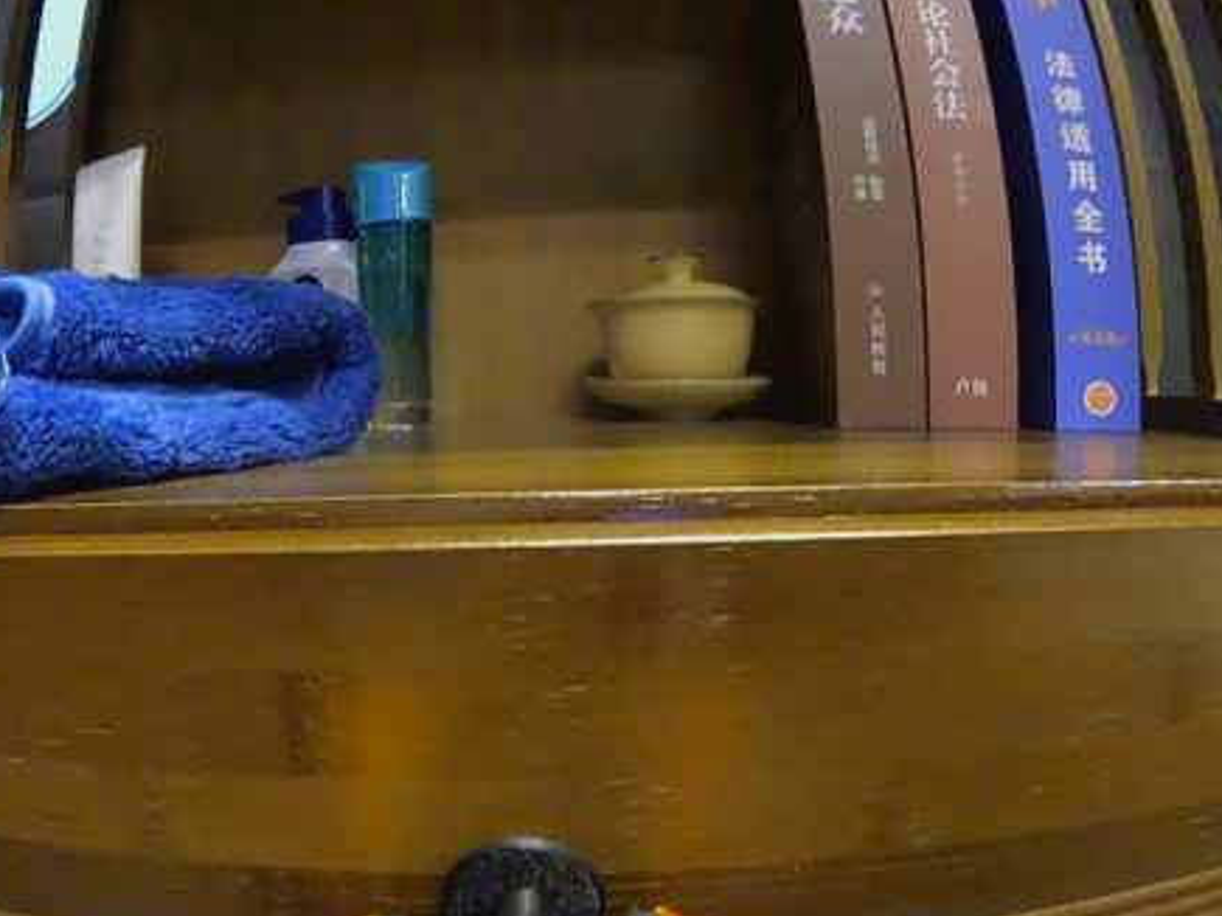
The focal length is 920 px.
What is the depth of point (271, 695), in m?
0.141
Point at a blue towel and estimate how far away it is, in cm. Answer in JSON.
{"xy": [122, 408], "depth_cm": 18.3}
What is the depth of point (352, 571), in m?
0.138
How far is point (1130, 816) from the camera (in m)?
0.137
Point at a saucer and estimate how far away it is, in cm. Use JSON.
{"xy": [658, 394], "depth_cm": 39.2}
